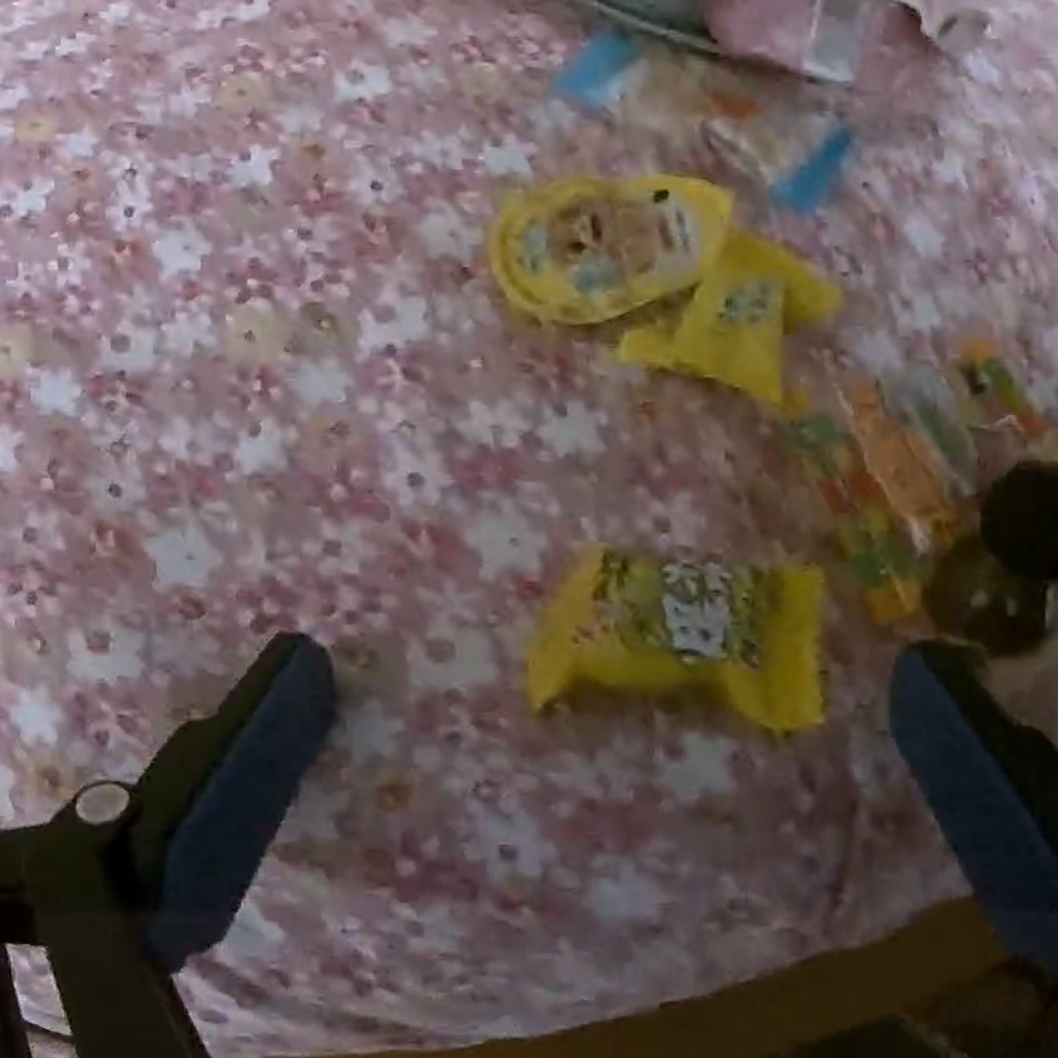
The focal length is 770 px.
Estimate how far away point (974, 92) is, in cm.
20.9
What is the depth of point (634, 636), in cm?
10.9
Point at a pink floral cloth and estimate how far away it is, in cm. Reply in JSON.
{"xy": [78, 339], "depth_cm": 13.6}
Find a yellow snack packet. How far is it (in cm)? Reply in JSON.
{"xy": [628, 621], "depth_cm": 11.1}
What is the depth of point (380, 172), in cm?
16.1
